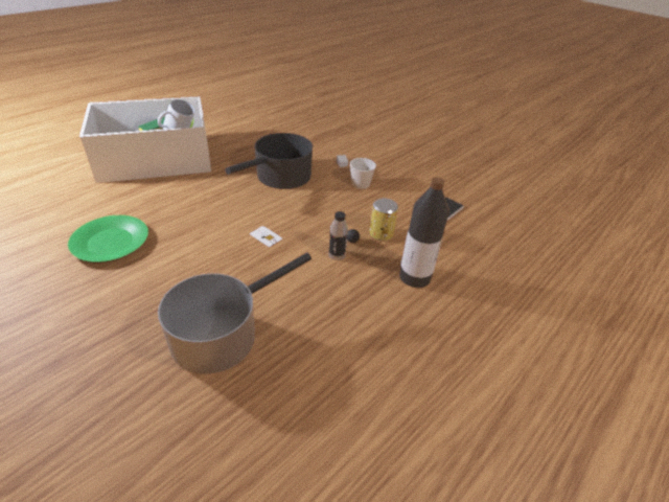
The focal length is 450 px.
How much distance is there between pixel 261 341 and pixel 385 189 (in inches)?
30.12

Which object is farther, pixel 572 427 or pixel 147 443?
pixel 572 427

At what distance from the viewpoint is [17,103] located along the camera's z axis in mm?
1949

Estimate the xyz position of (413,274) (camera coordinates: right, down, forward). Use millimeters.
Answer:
(209, 62, 1188)

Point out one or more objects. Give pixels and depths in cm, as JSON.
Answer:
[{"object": "pot", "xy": [212, 318], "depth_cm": 109.1}, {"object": "mug", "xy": [176, 118], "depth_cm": 146.7}, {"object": "cup", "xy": [362, 177], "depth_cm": 153.6}, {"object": "bottle", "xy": [338, 236], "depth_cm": 122.7}]

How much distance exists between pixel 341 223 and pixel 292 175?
392 mm

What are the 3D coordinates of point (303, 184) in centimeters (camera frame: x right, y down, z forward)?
(-10.8, -23.3, 157.3)

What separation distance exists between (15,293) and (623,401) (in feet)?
4.773

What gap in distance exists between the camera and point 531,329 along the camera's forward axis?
3.689 feet

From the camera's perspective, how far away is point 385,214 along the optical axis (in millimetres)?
1296

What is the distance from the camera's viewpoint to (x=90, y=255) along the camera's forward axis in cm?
122.7

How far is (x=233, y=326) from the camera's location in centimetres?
107.5

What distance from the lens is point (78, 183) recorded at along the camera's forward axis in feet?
4.941

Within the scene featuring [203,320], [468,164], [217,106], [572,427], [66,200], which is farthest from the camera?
[217,106]

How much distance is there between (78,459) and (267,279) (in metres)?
0.493

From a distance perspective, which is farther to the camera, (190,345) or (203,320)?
(203,320)

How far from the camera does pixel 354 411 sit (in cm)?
92.9

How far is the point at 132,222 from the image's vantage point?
134.0 cm
